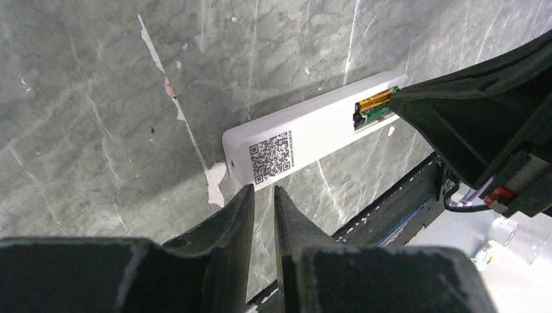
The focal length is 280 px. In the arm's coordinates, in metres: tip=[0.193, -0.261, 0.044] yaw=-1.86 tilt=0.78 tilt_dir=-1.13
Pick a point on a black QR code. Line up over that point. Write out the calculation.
Black QR code: at (271, 152)
Where the gripper would land: (240, 174)
Offset right in the picture: about 0.013 m
Offset up in the picture: about 0.015 m
Picture right, in the arm's axes = (cos(yaw), sin(yaw)) = (cos(-1.86), sin(-1.86)) = (-0.285, -0.958)
Picture up, in the arm's axes = (-sin(yaw), cos(yaw)) = (0.958, -0.285)
Move = offset right * picture right + offset up * picture up = 0.013 * (-0.285, -0.958) + 0.015 * (0.958, -0.285) = (0.011, -0.017) m
Target = tip + move = (0.193, -0.261) + (0.011, -0.017) = (0.204, -0.278) m
Distance to move = sqrt(0.011^2 + (-0.017)^2) = 0.02025 m
Lined up already (within 0.02 m)? 0.02025 >= 0.02, so no
